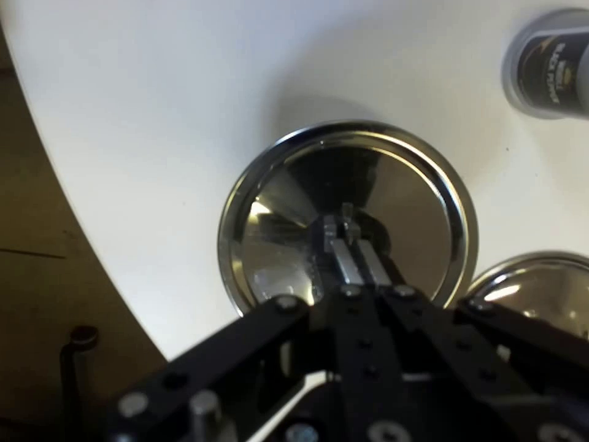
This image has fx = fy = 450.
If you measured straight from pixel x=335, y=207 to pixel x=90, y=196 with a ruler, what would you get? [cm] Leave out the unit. 12.4
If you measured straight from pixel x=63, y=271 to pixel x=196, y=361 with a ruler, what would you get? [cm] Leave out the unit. 120.1
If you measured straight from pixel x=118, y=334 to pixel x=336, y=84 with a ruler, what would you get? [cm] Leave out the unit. 119.8
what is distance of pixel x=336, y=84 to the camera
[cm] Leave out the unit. 20.4
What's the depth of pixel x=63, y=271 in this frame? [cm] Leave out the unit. 114.3
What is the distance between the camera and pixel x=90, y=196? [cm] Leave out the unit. 22.0
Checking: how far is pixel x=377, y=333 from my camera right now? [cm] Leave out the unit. 10.5
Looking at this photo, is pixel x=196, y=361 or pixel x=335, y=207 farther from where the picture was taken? pixel x=335, y=207
